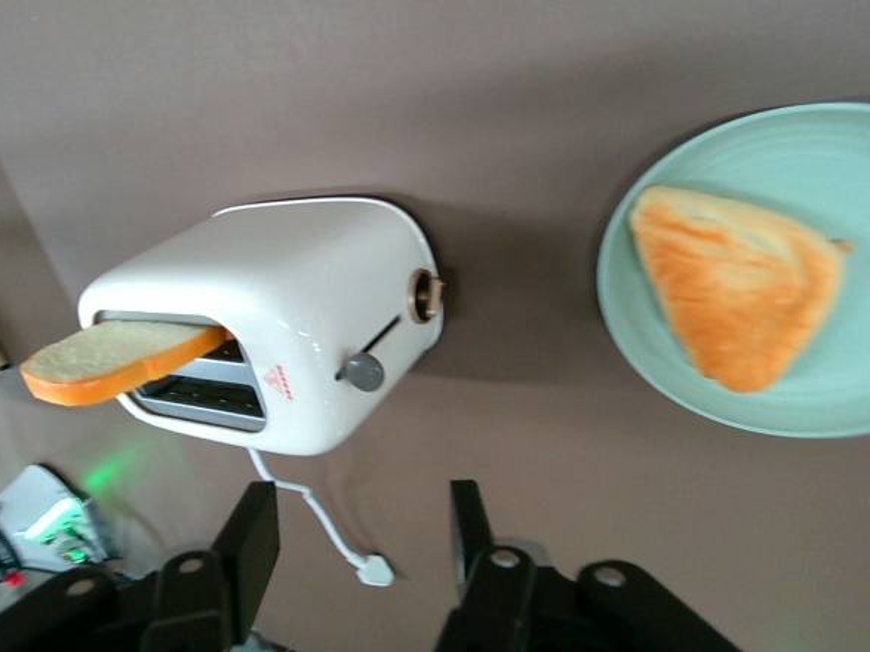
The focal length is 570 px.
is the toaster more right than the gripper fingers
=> nope
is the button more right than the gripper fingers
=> nope
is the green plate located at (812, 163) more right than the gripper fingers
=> yep
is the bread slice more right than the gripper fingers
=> nope
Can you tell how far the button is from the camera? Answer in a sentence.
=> By my estimate, the button is 31.7 centimeters from the camera.
